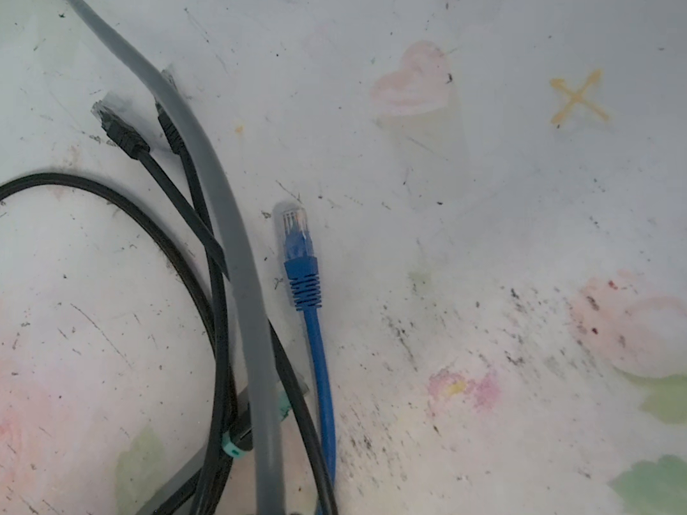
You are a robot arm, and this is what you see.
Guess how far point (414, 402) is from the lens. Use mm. 189 mm.
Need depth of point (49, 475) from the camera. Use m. 0.20 m.
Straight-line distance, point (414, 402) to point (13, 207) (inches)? 10 in.
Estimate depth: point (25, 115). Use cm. 24 cm.
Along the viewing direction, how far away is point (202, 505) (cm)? 17 cm.
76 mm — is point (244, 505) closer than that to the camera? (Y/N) N.
